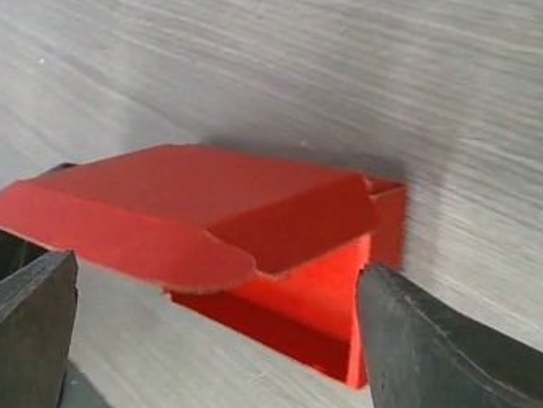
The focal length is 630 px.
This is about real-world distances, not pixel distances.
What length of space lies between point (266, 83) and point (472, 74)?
99mm

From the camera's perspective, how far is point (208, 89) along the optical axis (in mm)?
317

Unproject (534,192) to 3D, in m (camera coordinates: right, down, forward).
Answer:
(0.088, -0.004, 0.217)

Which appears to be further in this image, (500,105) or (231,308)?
(231,308)

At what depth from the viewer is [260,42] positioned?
287 millimetres

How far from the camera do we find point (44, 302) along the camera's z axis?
0.12 m

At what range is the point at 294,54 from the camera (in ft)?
0.90

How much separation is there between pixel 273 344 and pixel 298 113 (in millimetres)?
105

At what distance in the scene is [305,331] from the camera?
0.960 ft

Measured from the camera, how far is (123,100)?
0.37 m

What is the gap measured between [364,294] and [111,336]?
1.076ft

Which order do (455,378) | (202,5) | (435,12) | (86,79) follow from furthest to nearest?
1. (86,79)
2. (202,5)
3. (435,12)
4. (455,378)

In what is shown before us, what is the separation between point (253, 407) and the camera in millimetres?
340

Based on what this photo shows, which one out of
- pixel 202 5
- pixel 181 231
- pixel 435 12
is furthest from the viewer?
pixel 202 5

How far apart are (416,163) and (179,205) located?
3.78 inches

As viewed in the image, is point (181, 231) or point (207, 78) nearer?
point (181, 231)

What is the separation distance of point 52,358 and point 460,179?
162 millimetres

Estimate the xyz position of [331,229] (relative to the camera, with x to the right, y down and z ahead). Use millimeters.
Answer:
(19, 8, 209)

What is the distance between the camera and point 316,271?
0.28 m

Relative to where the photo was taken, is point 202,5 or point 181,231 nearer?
point 181,231

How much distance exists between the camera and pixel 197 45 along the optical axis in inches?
12.46

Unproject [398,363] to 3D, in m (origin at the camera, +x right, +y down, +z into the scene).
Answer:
(0.022, 0.028, 0.114)

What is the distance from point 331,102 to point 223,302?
120 millimetres
